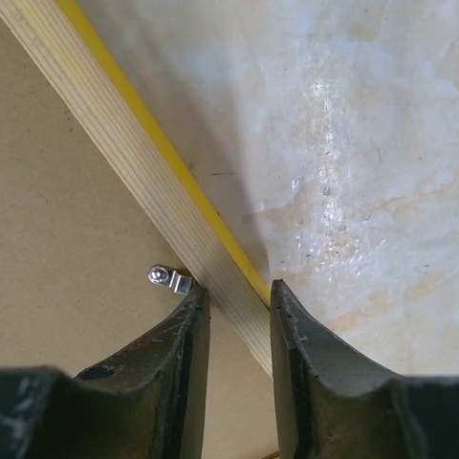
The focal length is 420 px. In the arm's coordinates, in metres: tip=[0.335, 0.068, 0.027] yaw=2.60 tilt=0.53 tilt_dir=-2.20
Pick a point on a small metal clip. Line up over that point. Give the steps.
Small metal clip: pixel (163, 274)
Spot straight below the gripper: (240, 289)
Offset right in the picture ≈ -0.028 m
Offset up in the picture ≈ 0.003 m
Picture right, in the arm's axes = (cos(yaw), sin(yaw)) = (cos(2.60), sin(2.60)) = (-0.857, 0.516)
Picture up, in the arm's axes = (-sin(yaw), cos(yaw)) = (-0.516, -0.857)
Move = offset right × picture right + offset up × picture up = -0.028 × (-0.857, 0.516) + 0.003 × (-0.516, -0.857) = (0.022, -0.017) m
New position = tip + move = (0.335, 0.068) + (0.022, -0.017) = (0.357, 0.051) m
Length of the move = √(0.022² + (-0.017)²) = 0.028 m
Already lined up (within 0.02 m)? 0.028 ≥ 0.02, so no
